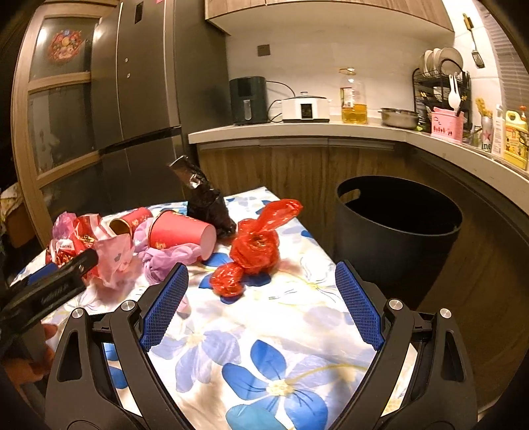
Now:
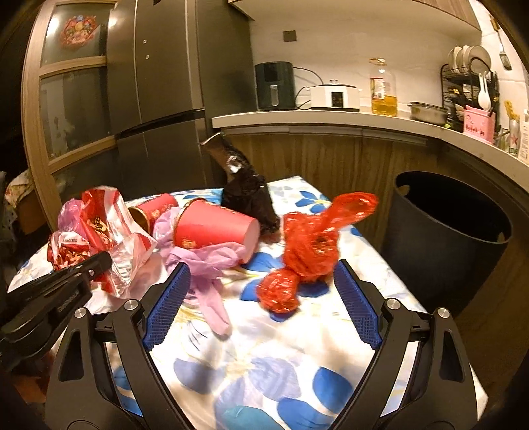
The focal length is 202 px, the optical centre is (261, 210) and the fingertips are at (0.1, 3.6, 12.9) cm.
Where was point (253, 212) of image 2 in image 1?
[211, 219]
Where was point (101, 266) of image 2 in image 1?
[89, 261]
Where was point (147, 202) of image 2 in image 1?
[129, 214]
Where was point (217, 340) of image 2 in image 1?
[180, 318]
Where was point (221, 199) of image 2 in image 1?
[187, 210]
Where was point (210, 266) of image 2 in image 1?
[173, 261]
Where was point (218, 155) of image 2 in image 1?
[181, 174]
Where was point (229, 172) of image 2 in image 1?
[191, 188]
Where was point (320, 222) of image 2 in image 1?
[255, 224]
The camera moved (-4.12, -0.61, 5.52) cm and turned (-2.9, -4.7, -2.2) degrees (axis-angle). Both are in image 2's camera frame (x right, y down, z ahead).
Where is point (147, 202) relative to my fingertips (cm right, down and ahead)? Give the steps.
Match in image 1: (129, 214)
Lens distortion: too large to triangulate
Estimated depth ≈ 27.6 cm
Right of the camera ≈ -17.7 cm
Down from the camera ≈ -1.2 cm
Offset = (right, down, depth) - fingertips = (-17.7, -1.2, 27.6) - (0.1, 3.6, 12.9) = (-17.8, -4.8, 14.7) cm
Is that point where the fingertips would close? no
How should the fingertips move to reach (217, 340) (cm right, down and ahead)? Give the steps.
Match in image 1: (180, 318)
Lens distortion: noticeable, but triangulation still works here
Without the rotation = (180, 318) rotated by (2.9, 4.7, 2.2) degrees = (197, 300)
Shift in y = 300 - 340 = -40 px
Pixels from centre = 300 - 210 = 90 px
Depth = (focal length * move down - pixels from centre * move ahead) / shift = (202 * (-0.61) - 90 * 5.52) / (-40) = (-123.22 - 496.8) / (-40) = -620.02 / (-40) = 15.5 cm
Right of the camera ≈ -4.1 cm
Down from the camera ≈ 12.1 cm
Offset = (right, down, depth) - fingertips = (-4.1, 12.1, 15.5) - (0.1, 3.6, 12.9) = (-4.2, 8.5, 2.6) cm
Is that point where the fingertips would close? no
